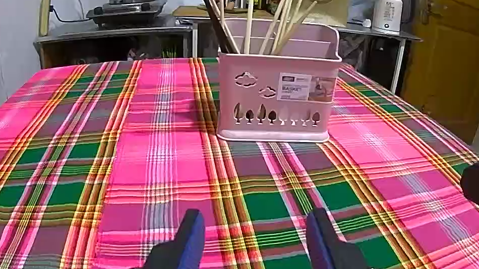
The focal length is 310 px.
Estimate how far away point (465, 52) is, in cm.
151.7
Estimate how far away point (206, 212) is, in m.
0.271
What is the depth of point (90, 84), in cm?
53.8
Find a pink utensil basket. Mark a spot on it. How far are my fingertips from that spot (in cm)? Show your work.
Where the fingertips would meet: at (253, 217), depth ≈ 13.1 cm
Pink utensil basket: at (282, 96), depth ≈ 36.8 cm
Ahead = object depth - fingertip depth = 36.8 - 13.1 = 23.7 cm
Right of the fingertips ≈ 3.4 cm
Down from the fingertips ≈ -8.3 cm
Total distance = √(ahead² + right² + down²) = √(23.7² + 3.4² + (-8.3)²) = 25.3 cm
